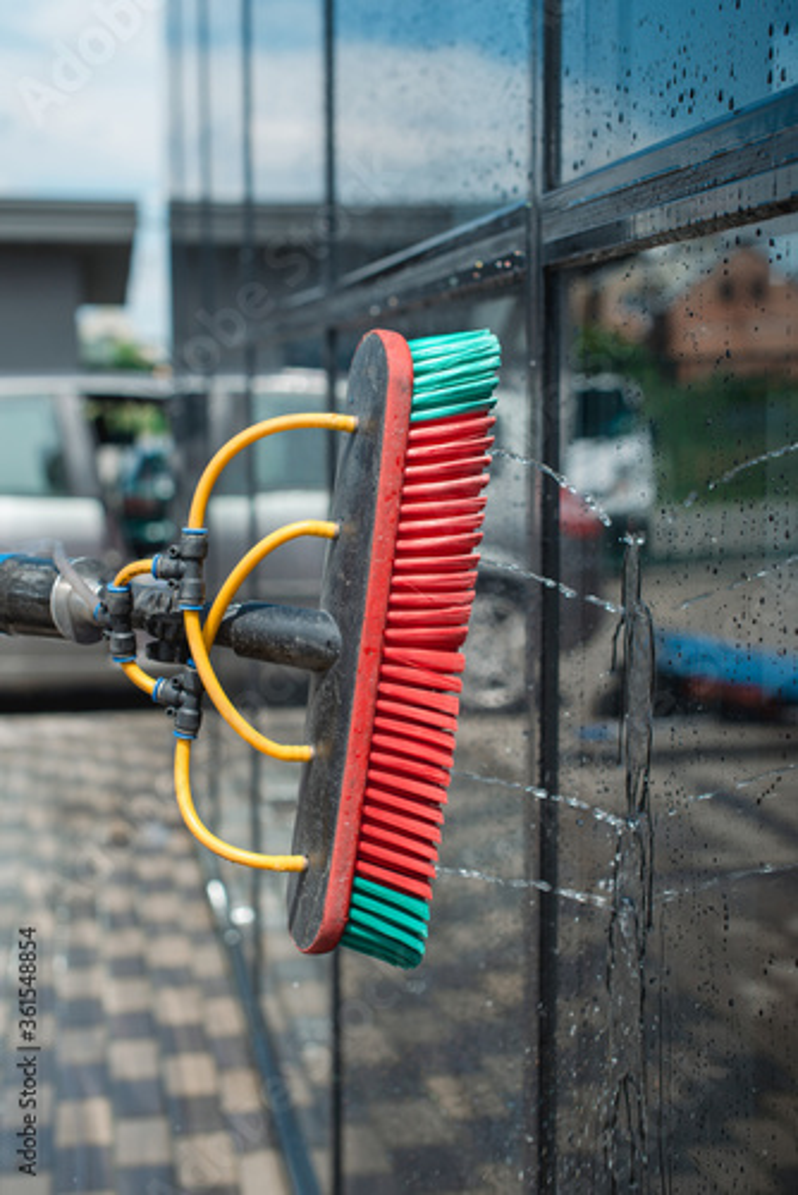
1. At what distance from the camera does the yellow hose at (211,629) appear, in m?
I'd estimate 0.928 m.
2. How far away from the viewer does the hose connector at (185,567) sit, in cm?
Somewhere near 93.2 cm.
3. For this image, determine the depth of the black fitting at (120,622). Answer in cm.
It's roughly 95.4 cm from the lens.
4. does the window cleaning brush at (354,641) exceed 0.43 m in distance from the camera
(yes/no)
Yes.
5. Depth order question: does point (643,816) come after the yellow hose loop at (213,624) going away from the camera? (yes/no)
Yes.
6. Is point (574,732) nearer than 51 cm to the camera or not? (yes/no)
No.
